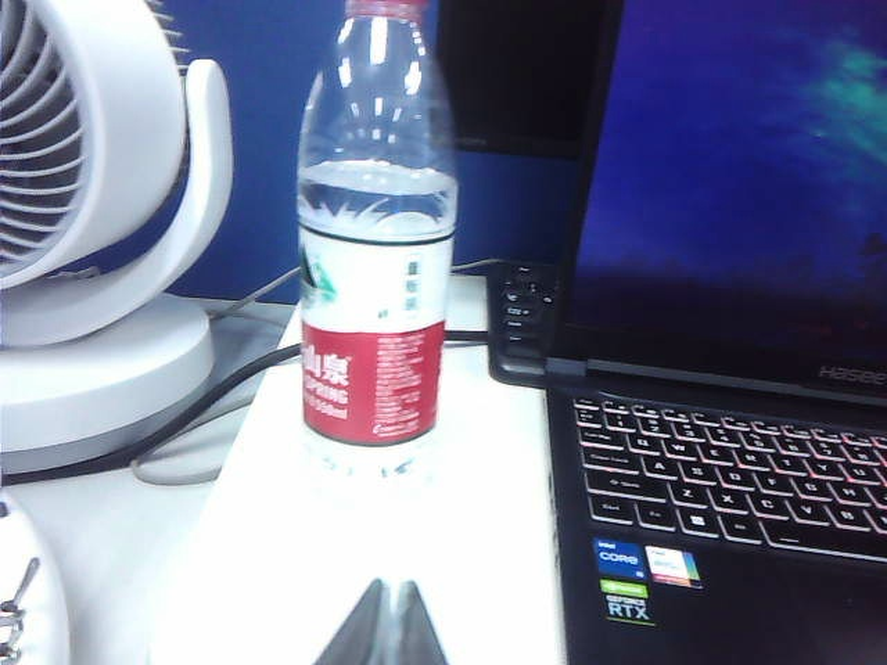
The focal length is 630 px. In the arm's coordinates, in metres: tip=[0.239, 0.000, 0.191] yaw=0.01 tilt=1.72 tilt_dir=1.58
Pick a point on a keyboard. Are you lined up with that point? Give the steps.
Keyboard: pixel (700, 474)
Going straight down, the gripper lands: below the picture
Gap right in the picture ≈ 0.134 m
Gap up in the picture ≈ 0.189 m
Picture right, in the arm's axes = (cos(yaw), sin(yaw)) = (cos(0.01), sin(0.01)) = (1.000, 0.010)
Picture up, in the arm's axes = (-sin(yaw), cos(yaw)) = (-0.010, 1.000)
Move = gap right × picture right + gap up × picture up = 0.134 × (1.000, 0.010) + 0.189 × (-0.010, 1.000) = (0.132, 0.190) m
Target = tip + move = (0.239, 0.000) + (0.132, 0.190) = (0.371, 0.190) m
Length of the move = √(0.132² + 0.190²) = 0.231 m
Lined up (within 0.02 m)? 0.231 ≥ 0.02, so no
